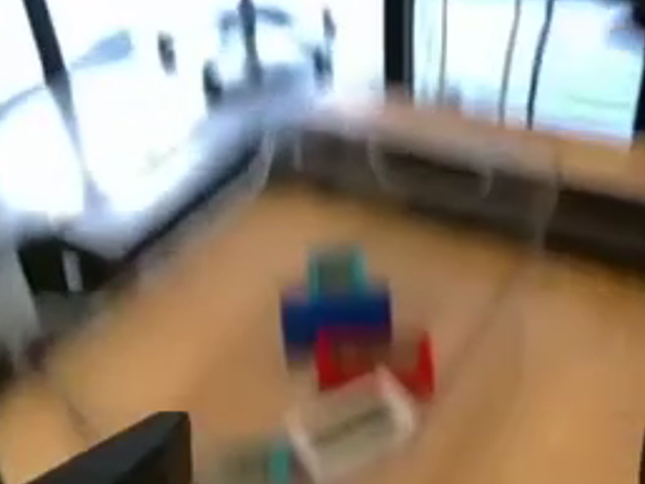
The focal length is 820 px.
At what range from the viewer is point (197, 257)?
556 mm

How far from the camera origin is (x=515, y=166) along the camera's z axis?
592 millimetres

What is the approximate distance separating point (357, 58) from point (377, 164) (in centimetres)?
235.8

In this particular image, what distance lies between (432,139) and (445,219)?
95 millimetres

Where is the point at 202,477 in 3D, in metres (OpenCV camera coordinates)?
(-0.061, 0.119, 0.403)

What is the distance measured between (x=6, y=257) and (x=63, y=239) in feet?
5.522

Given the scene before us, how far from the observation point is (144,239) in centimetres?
54.5

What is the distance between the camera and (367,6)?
10.660ft

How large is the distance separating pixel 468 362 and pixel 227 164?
261mm

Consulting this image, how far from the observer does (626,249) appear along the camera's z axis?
0.507m

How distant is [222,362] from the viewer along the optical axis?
18.58 inches

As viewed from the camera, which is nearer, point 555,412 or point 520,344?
point 555,412

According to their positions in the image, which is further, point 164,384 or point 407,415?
point 164,384

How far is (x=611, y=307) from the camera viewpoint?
48.8cm

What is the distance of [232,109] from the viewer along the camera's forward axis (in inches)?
105.62

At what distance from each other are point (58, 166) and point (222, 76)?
0.708 metres

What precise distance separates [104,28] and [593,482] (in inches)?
125.77

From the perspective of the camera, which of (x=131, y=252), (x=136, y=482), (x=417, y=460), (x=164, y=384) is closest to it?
(x=136, y=482)

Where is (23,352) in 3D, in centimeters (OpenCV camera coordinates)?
(-17.5, 6.5, 47.5)

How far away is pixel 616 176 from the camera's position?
1.920ft

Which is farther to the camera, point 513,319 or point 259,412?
point 513,319

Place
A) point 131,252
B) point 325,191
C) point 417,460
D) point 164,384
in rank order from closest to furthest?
point 417,460 < point 164,384 < point 131,252 < point 325,191

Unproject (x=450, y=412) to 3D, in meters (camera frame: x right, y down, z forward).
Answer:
(0.068, 0.091, 0.427)
